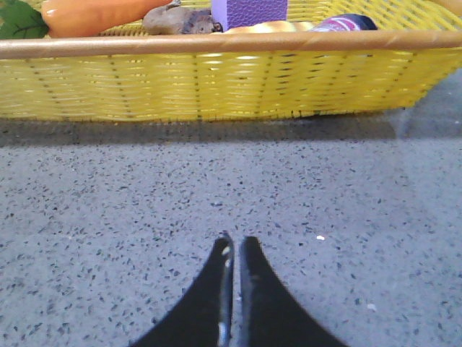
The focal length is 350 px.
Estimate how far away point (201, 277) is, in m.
0.088
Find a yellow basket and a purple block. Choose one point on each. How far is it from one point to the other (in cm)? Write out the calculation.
Yellow basket: at (125, 74), depth: about 20.5 cm
Purple block: at (233, 14), depth: about 32.2 cm
Difference across the image: about 10.5 cm
Depth difference = 32.2 - 20.5 = 11.7 cm
Straight-line distance = sqrt(difference across the image^2 + depth difference^2) = sqrt(10.5^2 + 11.7^2) = 15.7 cm
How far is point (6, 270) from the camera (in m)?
0.163
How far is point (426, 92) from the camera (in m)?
0.239
